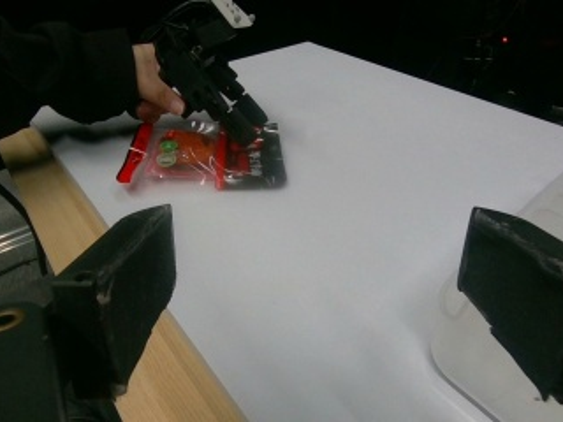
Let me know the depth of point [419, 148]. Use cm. approximately 42.6 centimeters
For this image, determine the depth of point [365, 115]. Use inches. approximately 19.4 inches
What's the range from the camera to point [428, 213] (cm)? approximately 33.8 centimeters
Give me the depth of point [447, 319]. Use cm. approximately 19.1 centimeters
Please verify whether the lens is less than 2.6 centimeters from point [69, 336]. no
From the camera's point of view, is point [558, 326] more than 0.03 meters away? yes
